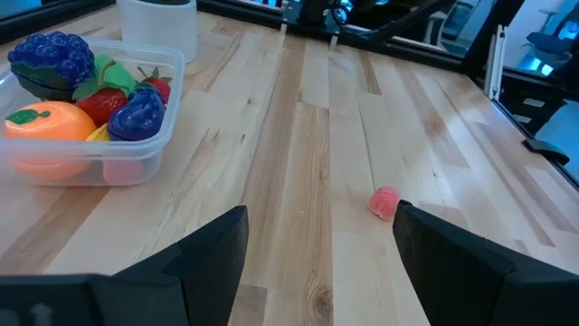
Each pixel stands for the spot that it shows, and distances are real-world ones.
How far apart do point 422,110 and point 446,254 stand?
1.414 feet

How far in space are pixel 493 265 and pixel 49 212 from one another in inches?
9.87

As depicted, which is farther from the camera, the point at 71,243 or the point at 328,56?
the point at 328,56

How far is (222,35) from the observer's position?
519mm

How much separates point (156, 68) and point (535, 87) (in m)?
0.777

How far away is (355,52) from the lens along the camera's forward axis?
0.606 m

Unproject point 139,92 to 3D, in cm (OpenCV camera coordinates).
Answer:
(-12.0, -5.7, 22.9)

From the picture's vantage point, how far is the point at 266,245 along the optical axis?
0.216 m

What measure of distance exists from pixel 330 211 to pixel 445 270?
0.180 meters

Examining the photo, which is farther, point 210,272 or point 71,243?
point 71,243

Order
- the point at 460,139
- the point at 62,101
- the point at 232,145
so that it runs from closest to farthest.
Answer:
the point at 62,101 → the point at 232,145 → the point at 460,139

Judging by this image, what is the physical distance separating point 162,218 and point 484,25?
70.0 cm

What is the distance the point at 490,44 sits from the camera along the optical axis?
59.3cm

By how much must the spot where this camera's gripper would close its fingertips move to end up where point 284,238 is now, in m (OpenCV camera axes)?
(-0.016, 0.036, 0.115)

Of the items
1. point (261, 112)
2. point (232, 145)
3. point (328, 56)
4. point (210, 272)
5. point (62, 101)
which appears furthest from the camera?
point (328, 56)

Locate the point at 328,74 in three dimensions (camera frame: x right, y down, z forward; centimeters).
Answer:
(6.0, -15.0, 48.3)

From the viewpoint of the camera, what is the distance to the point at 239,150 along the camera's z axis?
0.954ft

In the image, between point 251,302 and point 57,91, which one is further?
point 57,91

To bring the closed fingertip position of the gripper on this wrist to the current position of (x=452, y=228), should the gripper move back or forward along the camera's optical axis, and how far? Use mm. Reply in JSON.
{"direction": "back", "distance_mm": 27}

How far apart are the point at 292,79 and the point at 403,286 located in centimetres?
32.7

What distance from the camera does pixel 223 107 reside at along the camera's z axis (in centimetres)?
34.3

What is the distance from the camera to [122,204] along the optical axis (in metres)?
0.216

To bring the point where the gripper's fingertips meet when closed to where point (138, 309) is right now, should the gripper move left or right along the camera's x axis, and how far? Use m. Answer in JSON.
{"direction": "left", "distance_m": 0.034}

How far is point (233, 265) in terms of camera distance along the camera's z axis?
8.8cm

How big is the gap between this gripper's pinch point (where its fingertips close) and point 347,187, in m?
0.179

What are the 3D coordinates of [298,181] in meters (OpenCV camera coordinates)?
(0.006, 0.015, 0.275)

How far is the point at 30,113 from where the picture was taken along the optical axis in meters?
0.196
